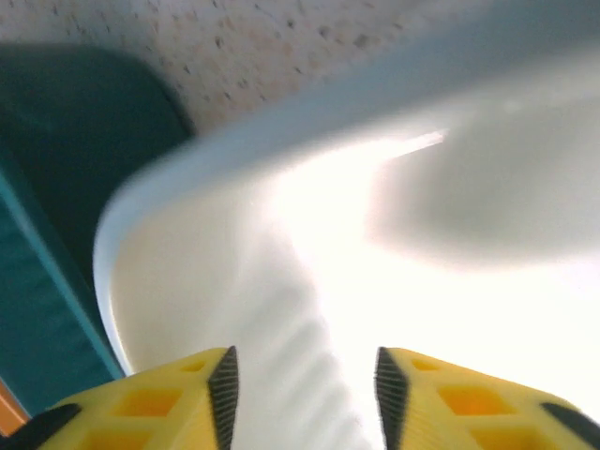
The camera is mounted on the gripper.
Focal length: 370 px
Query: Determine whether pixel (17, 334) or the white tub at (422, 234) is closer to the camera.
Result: the white tub at (422, 234)
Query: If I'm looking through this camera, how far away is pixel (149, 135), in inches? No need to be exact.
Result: 5 in
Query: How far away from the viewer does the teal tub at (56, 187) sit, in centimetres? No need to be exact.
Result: 10 cm
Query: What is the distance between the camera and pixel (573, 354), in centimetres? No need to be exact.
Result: 10 cm
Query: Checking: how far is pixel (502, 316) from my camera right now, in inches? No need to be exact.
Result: 4 in
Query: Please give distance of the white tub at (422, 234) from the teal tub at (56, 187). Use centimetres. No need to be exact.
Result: 10 cm
